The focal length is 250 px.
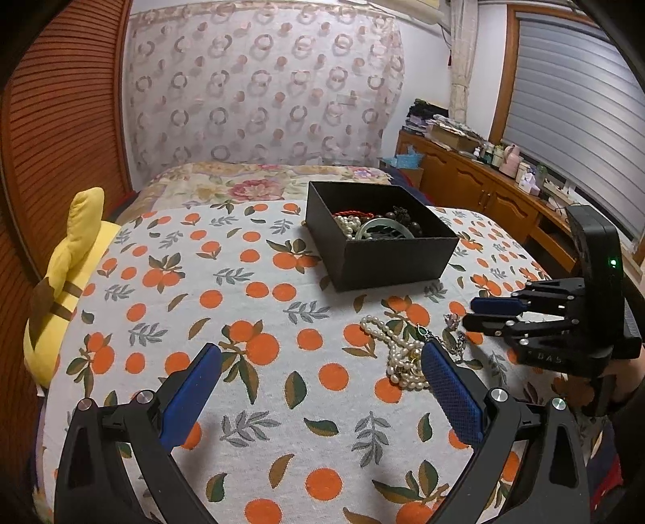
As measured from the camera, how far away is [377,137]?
1.963 metres

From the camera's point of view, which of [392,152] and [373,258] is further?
[392,152]

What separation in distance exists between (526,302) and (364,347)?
0.529ft

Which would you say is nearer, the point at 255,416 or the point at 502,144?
the point at 255,416

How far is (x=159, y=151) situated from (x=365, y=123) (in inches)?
70.04

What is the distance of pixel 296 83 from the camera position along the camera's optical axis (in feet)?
4.999

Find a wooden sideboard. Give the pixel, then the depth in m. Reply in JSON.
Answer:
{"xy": [484, 194], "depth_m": 1.282}

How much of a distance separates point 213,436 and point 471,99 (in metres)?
2.531

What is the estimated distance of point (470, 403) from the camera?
0.210 ft

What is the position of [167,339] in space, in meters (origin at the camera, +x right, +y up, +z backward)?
(-0.120, -0.050, -0.161)

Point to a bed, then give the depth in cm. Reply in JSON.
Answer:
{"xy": [258, 181], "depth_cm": 113.0}

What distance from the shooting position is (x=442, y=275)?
265 millimetres

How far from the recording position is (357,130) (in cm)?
189.7

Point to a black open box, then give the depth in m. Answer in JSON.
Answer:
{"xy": [379, 258], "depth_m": 0.208}

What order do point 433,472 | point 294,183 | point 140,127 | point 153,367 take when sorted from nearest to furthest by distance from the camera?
1. point 433,472
2. point 153,367
3. point 294,183
4. point 140,127

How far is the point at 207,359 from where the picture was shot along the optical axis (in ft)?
0.313

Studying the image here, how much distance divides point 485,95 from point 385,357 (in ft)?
7.699

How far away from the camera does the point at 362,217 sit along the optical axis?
28.3cm

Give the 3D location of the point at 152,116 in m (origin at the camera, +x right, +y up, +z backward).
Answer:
(-1.340, 1.250, -1.318)

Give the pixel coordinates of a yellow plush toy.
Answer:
[69, 274]

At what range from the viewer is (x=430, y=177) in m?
1.743

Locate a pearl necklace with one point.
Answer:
(397, 355)
